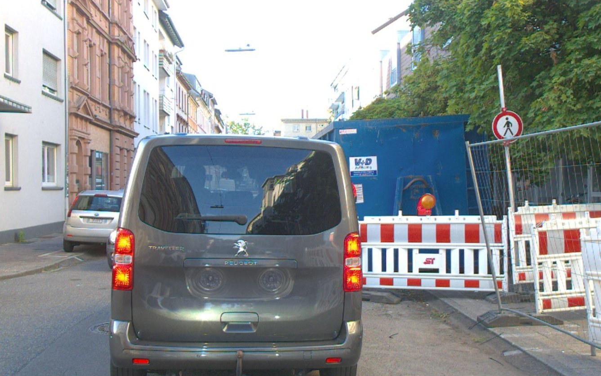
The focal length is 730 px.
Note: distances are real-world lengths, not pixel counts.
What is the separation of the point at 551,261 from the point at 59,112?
21122 millimetres

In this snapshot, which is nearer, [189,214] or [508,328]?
[189,214]

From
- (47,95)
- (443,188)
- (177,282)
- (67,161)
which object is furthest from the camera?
(67,161)

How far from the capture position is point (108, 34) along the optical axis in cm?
3250

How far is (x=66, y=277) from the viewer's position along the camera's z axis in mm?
12859

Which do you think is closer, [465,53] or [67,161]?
[465,53]

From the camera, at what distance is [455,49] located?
11.8 m

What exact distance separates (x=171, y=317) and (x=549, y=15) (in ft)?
24.0

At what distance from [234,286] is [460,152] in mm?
7600

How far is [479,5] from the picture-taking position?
10523mm

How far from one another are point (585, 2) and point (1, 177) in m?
15.4

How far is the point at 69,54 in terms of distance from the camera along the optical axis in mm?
25934

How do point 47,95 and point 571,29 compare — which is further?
point 47,95

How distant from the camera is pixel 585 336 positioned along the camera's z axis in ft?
21.0

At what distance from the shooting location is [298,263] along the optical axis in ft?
16.4

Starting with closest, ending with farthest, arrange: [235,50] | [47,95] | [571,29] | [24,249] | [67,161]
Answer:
[571,29]
[24,249]
[47,95]
[67,161]
[235,50]

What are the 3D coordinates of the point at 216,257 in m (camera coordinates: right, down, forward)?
(-0.57, 0.45, 4.96)

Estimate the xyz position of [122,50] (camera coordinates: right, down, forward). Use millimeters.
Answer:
(-8438, -6207, 34628)

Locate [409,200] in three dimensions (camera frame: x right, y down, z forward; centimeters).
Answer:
(176, 20, 1170)

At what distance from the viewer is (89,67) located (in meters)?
29.0

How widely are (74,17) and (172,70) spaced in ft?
108

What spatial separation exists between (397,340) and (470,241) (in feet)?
9.24

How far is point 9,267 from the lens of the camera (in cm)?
1434
